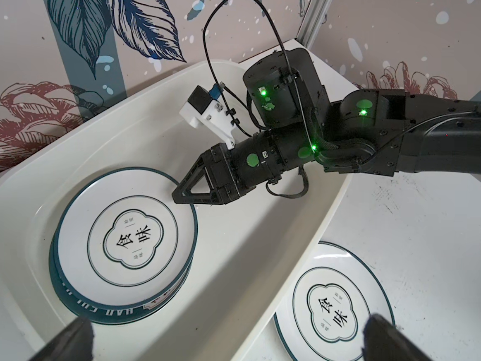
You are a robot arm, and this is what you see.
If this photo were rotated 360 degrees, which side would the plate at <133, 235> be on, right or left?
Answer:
left
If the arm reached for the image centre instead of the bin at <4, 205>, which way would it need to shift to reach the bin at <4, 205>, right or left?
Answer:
left
